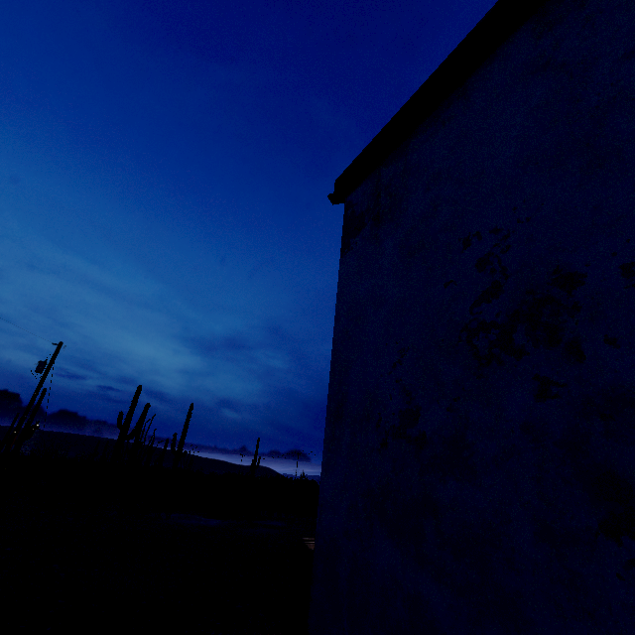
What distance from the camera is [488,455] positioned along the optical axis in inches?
47.4

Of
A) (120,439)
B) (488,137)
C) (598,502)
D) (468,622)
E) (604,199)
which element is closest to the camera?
(598,502)

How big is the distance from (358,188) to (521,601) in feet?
9.32

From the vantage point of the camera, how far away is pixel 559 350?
3.68 ft

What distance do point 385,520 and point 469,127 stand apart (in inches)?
87.2

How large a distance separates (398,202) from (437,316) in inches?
41.0

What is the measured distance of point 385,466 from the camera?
160 centimetres

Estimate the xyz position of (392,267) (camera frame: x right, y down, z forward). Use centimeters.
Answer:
(49, -33, 209)

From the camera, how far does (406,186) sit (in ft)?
7.45

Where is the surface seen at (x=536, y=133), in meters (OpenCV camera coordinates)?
(1.03, -0.87, 1.50)

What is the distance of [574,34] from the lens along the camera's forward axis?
150 centimetres

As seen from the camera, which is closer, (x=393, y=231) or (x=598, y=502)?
(x=598, y=502)

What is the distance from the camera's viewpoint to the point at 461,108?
79.8 inches

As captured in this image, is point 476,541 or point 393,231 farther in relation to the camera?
point 393,231

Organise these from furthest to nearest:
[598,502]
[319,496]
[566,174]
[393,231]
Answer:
[393,231] > [319,496] > [566,174] > [598,502]

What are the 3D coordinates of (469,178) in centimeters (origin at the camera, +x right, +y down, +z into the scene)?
(85, -78, 177)

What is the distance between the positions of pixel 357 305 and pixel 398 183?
0.97 m

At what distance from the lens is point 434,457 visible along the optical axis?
1.39m

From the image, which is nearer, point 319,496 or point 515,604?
point 515,604

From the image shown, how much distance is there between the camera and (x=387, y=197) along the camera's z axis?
2432 millimetres

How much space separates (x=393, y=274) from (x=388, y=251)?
0.72ft

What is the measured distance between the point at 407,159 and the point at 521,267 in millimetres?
1432

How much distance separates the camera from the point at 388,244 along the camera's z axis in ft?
7.27
